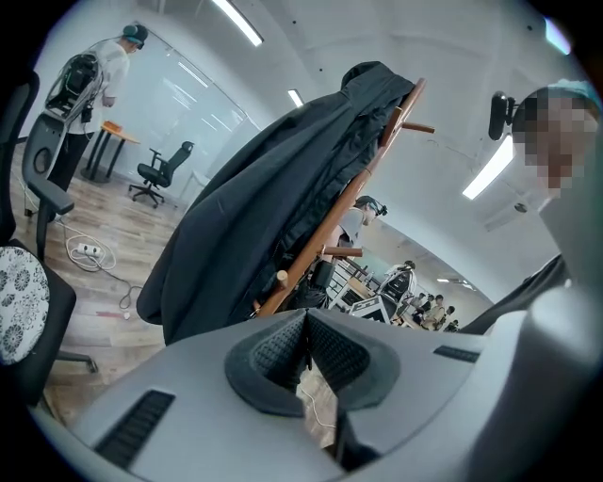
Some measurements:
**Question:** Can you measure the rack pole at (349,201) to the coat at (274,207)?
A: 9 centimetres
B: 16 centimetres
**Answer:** B

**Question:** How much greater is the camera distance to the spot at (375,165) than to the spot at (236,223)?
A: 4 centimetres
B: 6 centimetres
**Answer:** B

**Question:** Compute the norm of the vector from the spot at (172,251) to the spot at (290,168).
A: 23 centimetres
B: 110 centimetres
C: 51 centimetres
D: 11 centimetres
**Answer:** A

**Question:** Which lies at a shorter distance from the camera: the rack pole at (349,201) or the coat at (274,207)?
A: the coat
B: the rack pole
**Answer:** A

